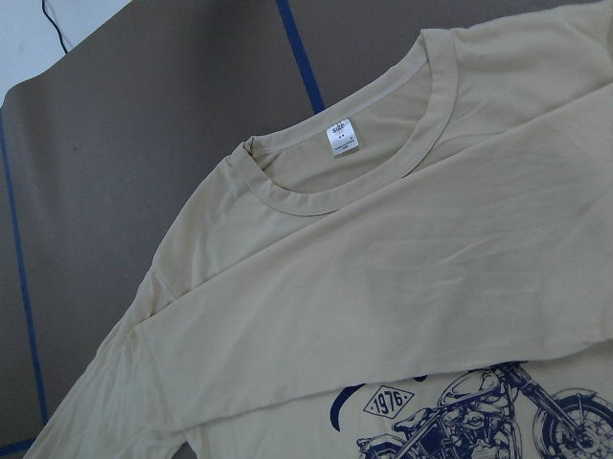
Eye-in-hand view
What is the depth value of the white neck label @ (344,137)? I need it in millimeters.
342 millimeters
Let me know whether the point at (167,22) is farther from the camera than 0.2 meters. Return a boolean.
true
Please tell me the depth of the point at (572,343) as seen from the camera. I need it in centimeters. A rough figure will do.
26 centimeters
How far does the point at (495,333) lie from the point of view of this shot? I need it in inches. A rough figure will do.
11 inches
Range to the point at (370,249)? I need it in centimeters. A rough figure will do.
32 centimeters
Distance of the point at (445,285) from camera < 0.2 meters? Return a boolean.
false
